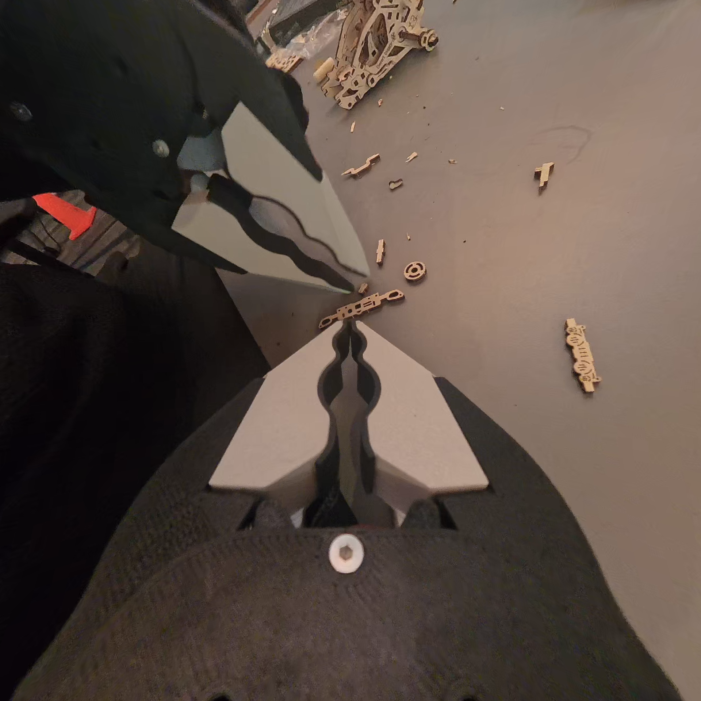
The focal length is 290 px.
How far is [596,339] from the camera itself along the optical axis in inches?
4.90

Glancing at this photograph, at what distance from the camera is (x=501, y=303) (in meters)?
0.148

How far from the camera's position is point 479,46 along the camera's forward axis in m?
0.234

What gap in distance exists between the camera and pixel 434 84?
9.44 inches

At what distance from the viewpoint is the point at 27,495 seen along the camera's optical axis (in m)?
0.143

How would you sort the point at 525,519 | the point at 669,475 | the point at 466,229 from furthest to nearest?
the point at 466,229 → the point at 669,475 → the point at 525,519

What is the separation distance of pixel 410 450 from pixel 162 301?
1.032ft

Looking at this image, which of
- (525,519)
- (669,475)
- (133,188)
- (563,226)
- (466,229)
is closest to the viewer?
(525,519)

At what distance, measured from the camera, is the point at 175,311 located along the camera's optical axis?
28.0 cm

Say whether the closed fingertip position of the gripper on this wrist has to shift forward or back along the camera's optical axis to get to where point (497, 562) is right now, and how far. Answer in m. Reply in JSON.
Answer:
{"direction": "back", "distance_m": 0.104}

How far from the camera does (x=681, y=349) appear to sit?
11.1 cm

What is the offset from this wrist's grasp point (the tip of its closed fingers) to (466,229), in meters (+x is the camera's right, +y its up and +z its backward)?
(0.068, 0.057, -0.022)

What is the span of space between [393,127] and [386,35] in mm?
91

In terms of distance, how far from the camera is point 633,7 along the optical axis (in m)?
0.182

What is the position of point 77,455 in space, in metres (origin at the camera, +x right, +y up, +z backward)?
(-0.151, -0.058, -0.162)

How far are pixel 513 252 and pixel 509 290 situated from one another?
23mm

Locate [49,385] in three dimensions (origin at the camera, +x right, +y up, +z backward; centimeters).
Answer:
(-16.6, -1.9, -16.2)

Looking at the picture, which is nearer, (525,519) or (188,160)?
(525,519)

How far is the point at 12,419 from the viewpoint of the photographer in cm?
14.3

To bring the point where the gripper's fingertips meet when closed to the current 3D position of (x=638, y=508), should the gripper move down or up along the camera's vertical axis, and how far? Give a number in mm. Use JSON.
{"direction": "down", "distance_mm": 69}

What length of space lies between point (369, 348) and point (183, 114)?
0.111m

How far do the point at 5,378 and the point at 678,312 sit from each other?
0.305 metres

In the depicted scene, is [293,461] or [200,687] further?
[293,461]

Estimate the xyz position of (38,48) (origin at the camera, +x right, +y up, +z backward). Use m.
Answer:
(-0.098, 0.095, -0.093)

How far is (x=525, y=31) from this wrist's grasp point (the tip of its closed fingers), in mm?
261

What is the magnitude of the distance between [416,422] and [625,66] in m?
0.246

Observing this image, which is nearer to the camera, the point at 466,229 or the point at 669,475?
the point at 669,475
